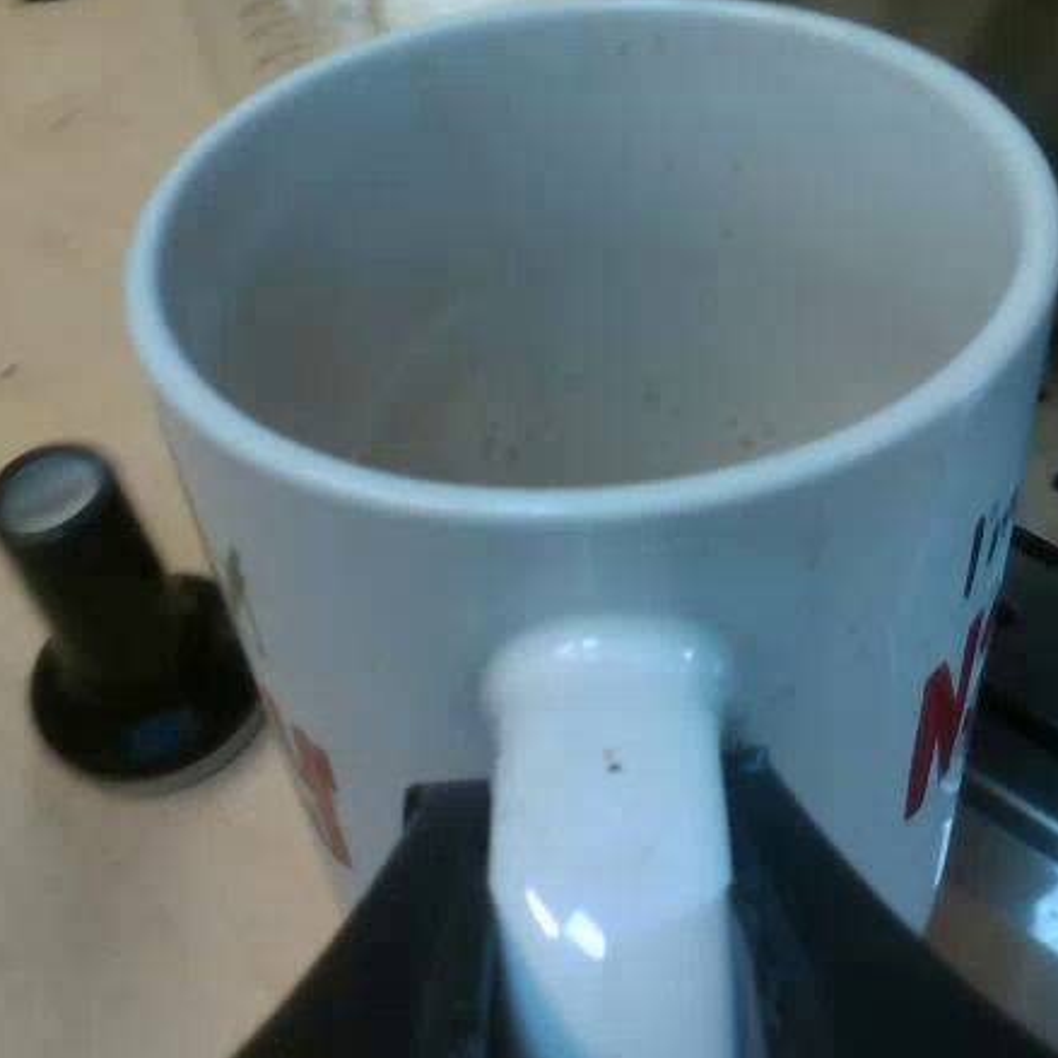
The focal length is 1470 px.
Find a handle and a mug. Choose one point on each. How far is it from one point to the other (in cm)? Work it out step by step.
Handle: at (608, 832), depth ≈ 9.6 cm
Mug: at (594, 338), depth ≈ 18.5 cm
Difference in the image plane ≈ 4.5 cm
Depth difference = 18.5 - 9.6 = 8.9 cm
Distance = √(difference in the image plane² + depth difference²) = √(4.5² + 8.9²) = 10.0 cm
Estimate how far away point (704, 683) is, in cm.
11.0
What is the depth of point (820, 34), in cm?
15.2
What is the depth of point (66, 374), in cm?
38.7
